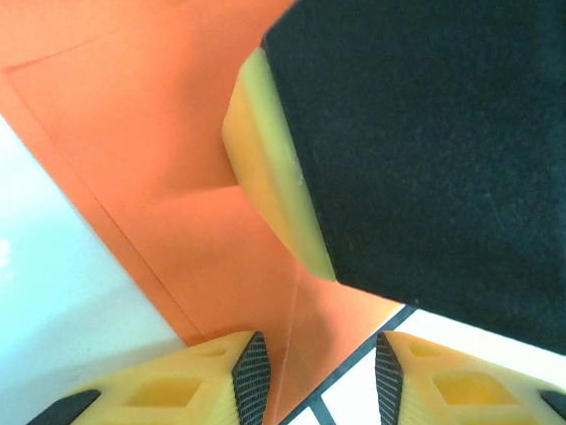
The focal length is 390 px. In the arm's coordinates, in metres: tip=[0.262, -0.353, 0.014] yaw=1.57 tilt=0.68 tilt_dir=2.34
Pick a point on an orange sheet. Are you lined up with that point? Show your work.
Orange sheet: at (120, 58)
Where the gripper would land if lowered straight down: (304, 339)
Offset right in the image ~ -0.042 m
Offset up in the image ~ 0.064 m
Image right, in the arm's axes = (cos(yaw), sin(yaw)) = (cos(1.57), sin(1.57)) = (0.001, 1.000)
Image up, in the arm's axes = (-sin(yaw), cos(yaw)) = (-1.000, 0.001)
Move = offset right * image right + offset up * image up = -0.042 * (0.001, 1.000) + 0.064 * (-1.000, 0.001) = (-0.064, -0.042) m
New position = tip + move = (0.262, -0.353) + (-0.064, -0.042) = (0.198, -0.395) m
Distance to move = sqrt((-0.064)**2 + (-0.042)**2) = 0.077 m
Lined up (within 0.02 m)? 0.077 >= 0.02, so no
